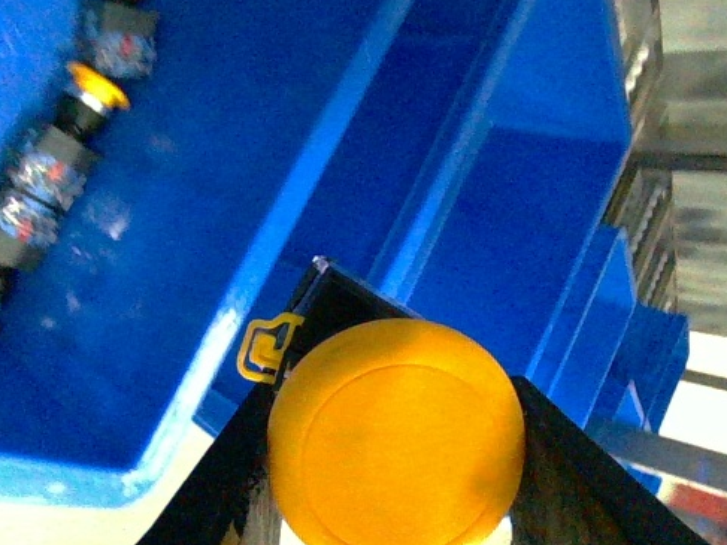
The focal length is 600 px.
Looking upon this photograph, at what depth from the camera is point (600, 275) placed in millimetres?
857

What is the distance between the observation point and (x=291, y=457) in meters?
0.078

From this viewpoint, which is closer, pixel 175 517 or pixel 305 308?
pixel 175 517

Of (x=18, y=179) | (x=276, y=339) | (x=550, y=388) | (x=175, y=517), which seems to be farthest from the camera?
(x=550, y=388)

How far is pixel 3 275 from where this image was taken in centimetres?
30.5

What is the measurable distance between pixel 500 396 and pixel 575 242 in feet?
2.097

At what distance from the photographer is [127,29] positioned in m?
0.316

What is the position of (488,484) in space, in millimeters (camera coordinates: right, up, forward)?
(18, -30, 86)

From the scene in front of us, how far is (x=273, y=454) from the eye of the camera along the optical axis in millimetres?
81

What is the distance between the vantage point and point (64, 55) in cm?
33.0

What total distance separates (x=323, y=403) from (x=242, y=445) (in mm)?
12

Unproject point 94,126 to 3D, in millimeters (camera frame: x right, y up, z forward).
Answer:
(-149, 81, 319)

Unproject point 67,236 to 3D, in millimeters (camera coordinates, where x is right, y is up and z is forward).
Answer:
(-159, 19, 311)

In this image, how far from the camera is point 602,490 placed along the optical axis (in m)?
0.073

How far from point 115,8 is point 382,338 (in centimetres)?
31.2

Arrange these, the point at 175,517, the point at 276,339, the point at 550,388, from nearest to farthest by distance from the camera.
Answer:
the point at 175,517
the point at 276,339
the point at 550,388

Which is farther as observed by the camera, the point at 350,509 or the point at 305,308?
the point at 305,308

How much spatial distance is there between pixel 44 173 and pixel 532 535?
1.000ft

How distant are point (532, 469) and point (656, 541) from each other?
16 millimetres

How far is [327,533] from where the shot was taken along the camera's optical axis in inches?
3.11

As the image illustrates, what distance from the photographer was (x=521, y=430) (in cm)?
8.6

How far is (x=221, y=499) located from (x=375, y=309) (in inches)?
2.09
